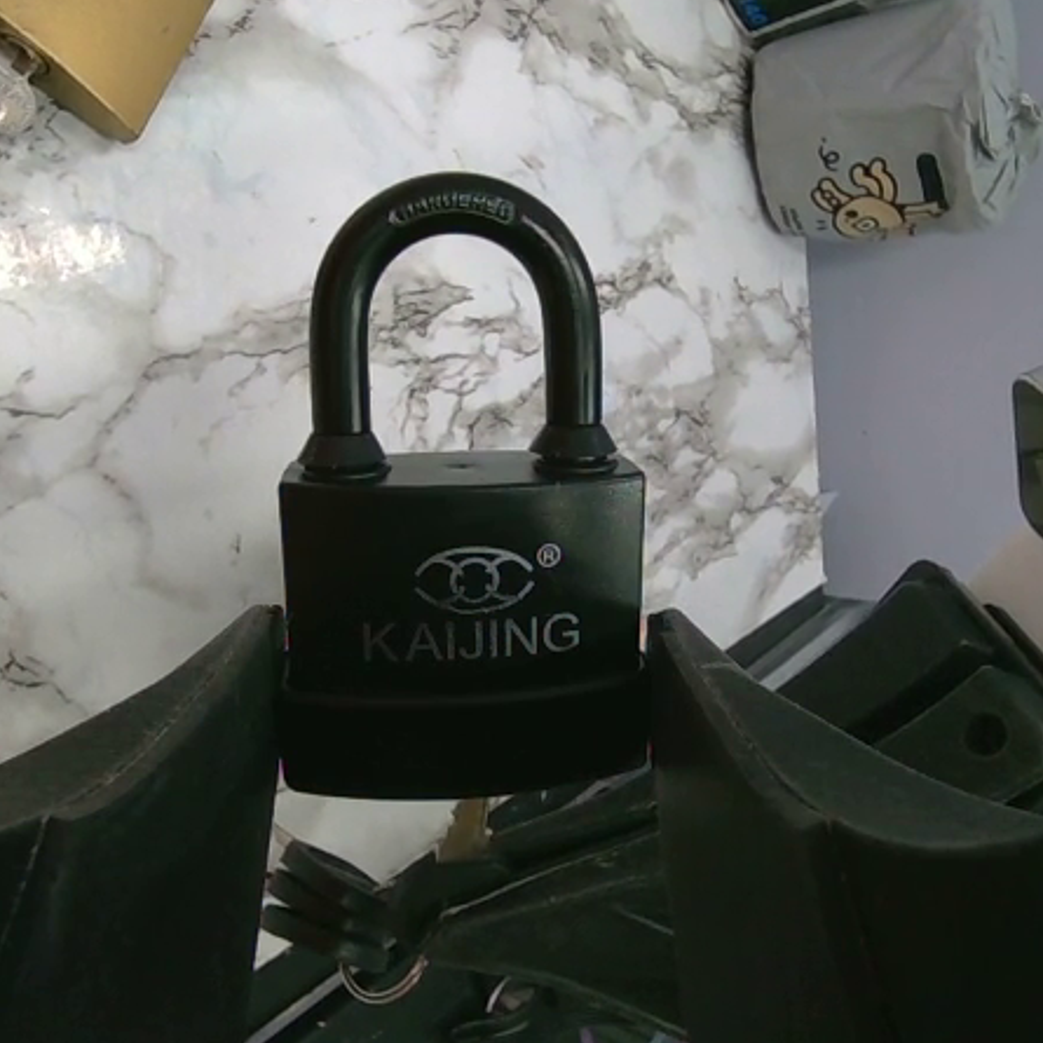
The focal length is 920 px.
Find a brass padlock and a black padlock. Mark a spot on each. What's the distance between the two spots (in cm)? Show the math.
Brass padlock: at (111, 15), depth ≈ 23.2 cm
Black padlock: at (465, 659), depth ≈ 13.1 cm
Offset in the image plane ≈ 17.6 cm
Depth offset = 23.2 - 13.1 = 10.1 cm
Straight-line distance = sqrt(offset in the image plane^2 + depth offset^2) = sqrt(17.6^2 + 10.1^2) = 20.3 cm
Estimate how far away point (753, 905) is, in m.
0.079
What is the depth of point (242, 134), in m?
0.279
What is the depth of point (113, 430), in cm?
25.6
